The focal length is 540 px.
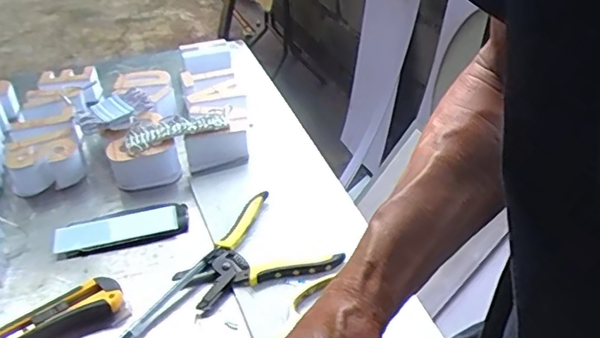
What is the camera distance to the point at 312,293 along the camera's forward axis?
531 millimetres

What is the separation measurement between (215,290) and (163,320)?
5.7 cm

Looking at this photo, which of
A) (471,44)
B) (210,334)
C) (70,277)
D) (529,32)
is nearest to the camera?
(529,32)

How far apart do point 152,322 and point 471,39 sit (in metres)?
1.228

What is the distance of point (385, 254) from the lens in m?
0.306

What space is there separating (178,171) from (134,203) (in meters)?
0.077

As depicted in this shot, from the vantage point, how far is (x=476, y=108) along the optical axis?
1.244 ft

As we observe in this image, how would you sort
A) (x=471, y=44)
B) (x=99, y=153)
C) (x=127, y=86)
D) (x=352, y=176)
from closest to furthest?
1. (x=99, y=153)
2. (x=127, y=86)
3. (x=471, y=44)
4. (x=352, y=176)

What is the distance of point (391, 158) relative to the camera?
5.373 ft

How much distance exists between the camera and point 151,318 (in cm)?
51.9

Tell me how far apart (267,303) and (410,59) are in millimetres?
1341

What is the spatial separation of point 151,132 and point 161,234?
0.509 feet

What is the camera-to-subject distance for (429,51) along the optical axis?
5.440 ft

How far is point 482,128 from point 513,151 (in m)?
0.052

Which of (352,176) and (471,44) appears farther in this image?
(352,176)

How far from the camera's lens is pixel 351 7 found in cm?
220.4

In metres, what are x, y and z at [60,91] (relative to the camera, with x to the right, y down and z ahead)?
(-0.362, -0.118, 0.818)

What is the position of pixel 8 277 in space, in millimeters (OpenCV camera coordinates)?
(-315, 117, 583)

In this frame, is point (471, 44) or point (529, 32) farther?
point (471, 44)

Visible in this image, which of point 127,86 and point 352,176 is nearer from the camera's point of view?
point 127,86

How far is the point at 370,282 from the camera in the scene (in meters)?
0.292

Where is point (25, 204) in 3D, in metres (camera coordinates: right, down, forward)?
(-0.345, 0.045, 0.679)

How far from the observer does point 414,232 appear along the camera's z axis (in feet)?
1.055
